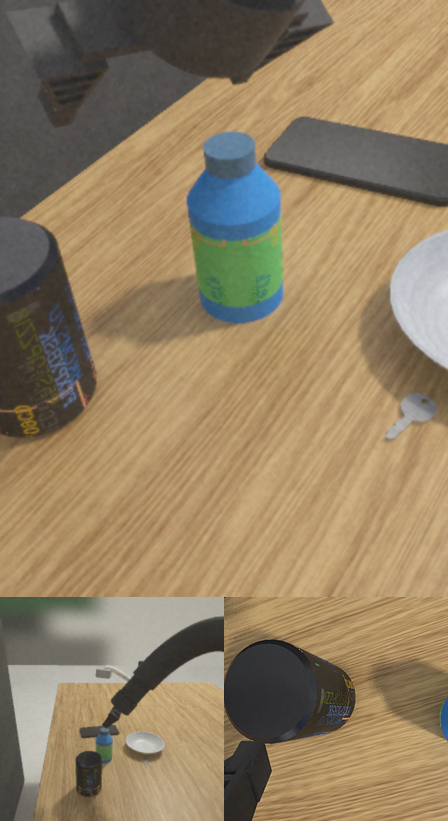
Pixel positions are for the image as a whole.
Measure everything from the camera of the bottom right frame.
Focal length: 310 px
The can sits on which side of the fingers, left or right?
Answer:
Pretty sure it's left.
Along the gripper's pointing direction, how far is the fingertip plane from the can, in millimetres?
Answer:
Estimated 85 mm.
